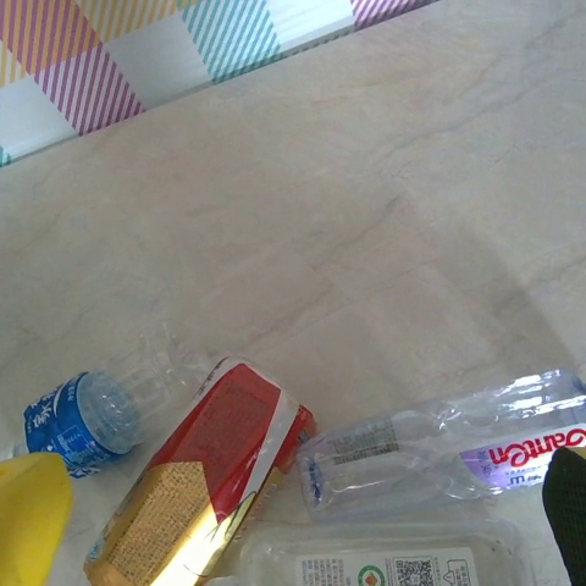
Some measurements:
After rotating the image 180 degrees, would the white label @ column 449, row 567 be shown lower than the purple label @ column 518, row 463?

no

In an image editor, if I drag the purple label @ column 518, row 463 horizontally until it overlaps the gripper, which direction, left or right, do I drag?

left

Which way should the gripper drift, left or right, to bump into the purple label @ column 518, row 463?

right

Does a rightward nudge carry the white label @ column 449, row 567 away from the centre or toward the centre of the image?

away from the centre

